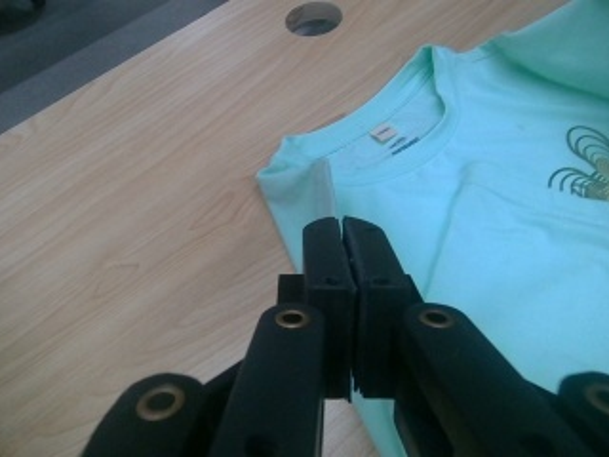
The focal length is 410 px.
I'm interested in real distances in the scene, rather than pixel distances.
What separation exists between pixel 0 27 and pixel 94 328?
1.928 metres

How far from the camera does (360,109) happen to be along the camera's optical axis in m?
0.289

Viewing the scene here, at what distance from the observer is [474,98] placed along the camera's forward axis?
0.288 m

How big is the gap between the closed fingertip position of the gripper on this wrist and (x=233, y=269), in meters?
0.140

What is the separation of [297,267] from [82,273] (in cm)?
13.5

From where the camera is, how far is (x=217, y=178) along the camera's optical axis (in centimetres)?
28.0

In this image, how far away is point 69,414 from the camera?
0.212 metres

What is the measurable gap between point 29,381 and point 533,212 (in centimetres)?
29.8

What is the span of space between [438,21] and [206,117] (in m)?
0.202

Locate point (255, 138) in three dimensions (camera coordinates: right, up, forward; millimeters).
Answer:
(-35, 64, 294)

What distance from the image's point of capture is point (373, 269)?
8.3 cm

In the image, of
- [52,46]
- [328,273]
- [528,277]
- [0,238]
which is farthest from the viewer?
[52,46]

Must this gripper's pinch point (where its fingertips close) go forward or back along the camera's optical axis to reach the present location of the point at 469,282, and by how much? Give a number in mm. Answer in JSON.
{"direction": "forward", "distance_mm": 108}

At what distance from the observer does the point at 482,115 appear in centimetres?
27.9

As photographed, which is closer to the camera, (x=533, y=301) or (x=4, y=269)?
(x=533, y=301)

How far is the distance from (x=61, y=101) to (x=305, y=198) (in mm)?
238

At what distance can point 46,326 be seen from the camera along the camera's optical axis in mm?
238

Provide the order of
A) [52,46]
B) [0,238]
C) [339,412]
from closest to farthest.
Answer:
[339,412] < [0,238] < [52,46]

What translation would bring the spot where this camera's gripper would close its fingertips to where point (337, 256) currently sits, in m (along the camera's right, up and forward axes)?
(0.000, 0.002, -0.023)

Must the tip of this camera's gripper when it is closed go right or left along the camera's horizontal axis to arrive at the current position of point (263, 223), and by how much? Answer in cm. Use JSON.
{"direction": "left", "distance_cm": 3.3}

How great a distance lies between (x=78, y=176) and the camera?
0.296 meters

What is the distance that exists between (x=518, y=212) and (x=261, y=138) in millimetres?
172

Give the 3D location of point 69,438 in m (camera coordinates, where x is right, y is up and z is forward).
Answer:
(-0.119, -0.107, 0.205)

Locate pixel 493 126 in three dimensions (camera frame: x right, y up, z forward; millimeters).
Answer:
(125, 67, 273)

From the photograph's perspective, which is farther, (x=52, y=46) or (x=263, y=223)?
(x=52, y=46)

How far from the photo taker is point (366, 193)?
0.848ft

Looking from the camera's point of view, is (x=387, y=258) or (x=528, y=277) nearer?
(x=387, y=258)
